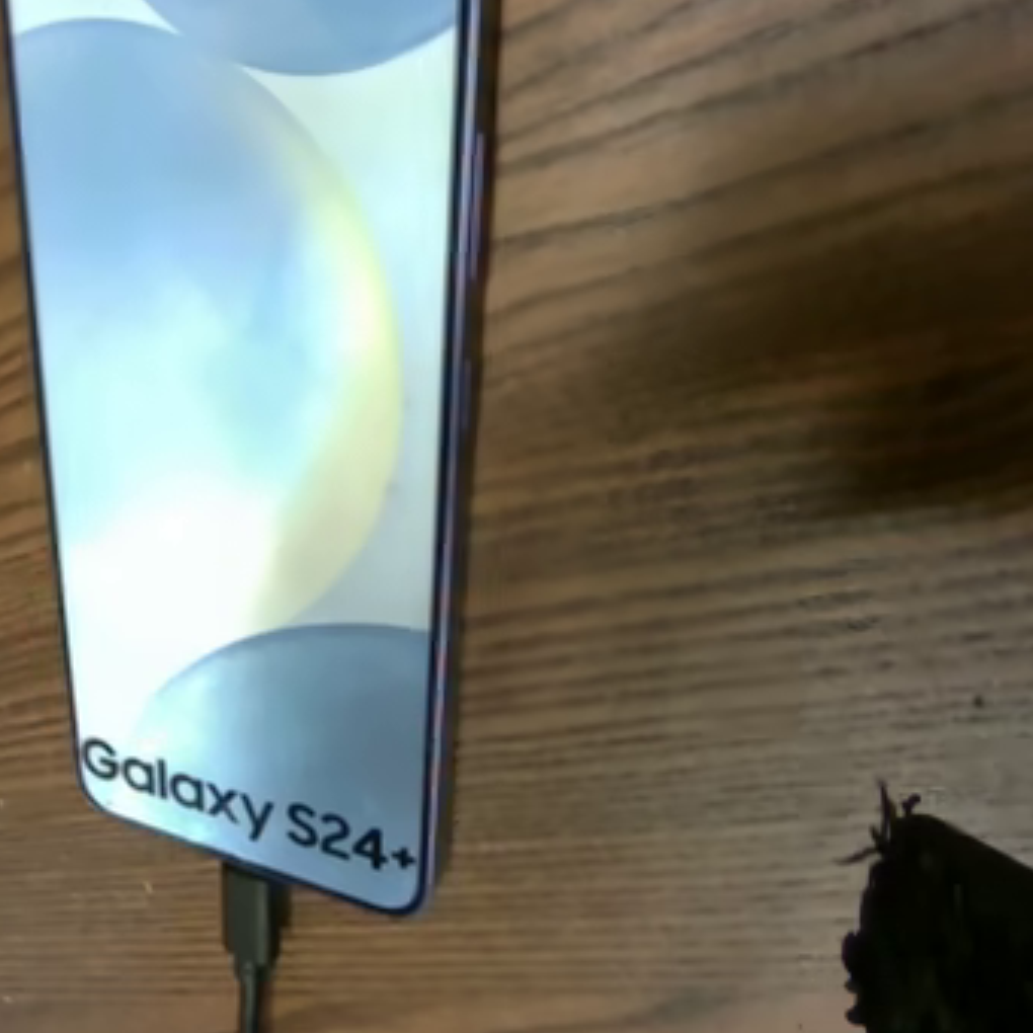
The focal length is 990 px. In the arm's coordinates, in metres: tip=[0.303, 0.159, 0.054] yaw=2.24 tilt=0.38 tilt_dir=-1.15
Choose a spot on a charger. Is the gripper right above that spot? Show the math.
Charger: pixel (253, 928)
Where the gripper would land: (553, 604)
Error right in the picture ≈ -0.054 m
Error up in the picture ≈ -0.077 m
Picture right, in the arm's axes = (cos(yaw), sin(yaw)) = (cos(2.24), sin(2.24)) = (-0.620, 0.784)
Picture up, in the arm's axes = (-sin(yaw), cos(yaw)) = (-0.784, -0.620)
Move = error right × picture right + error up × picture up = -0.054 × (-0.620, 0.784) + (-0.077) × (-0.784, -0.620) = (0.094, 0.005) m
Goal = tip + move = (0.303, 0.159) + (0.094, 0.005) = (0.397, 0.164) m
Length of the move = √(0.094² + 0.005²) = 0.094 m
Lined up (within 0.02 m)? 0.094 ≥ 0.02, so no
